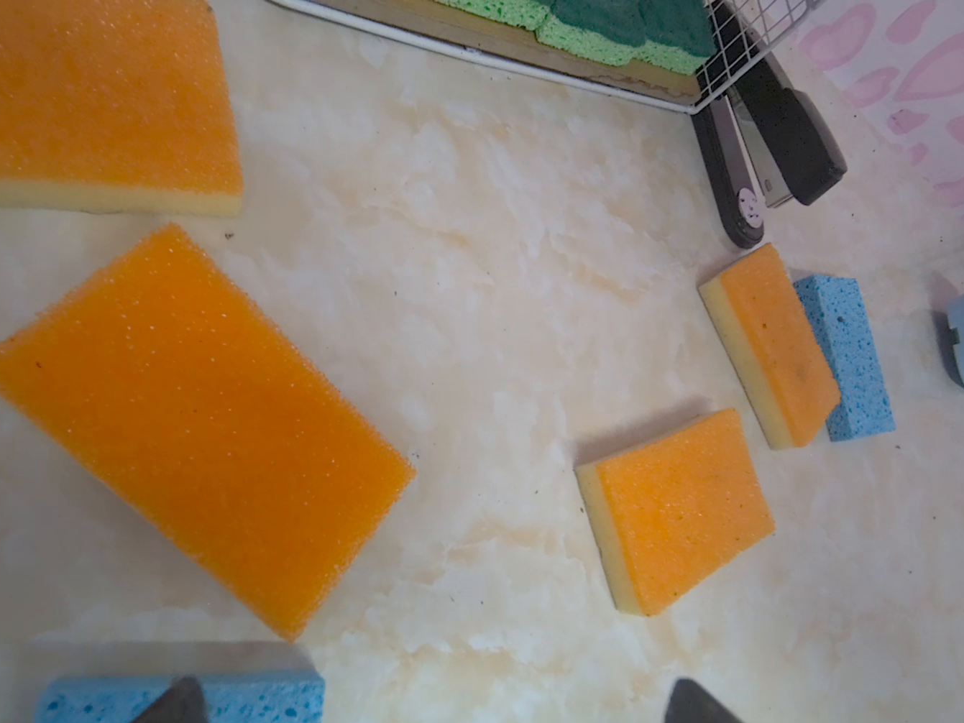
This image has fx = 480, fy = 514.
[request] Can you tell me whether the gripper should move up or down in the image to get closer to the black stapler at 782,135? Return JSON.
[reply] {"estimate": "up"}
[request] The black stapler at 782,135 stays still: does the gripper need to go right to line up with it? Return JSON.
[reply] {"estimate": true}
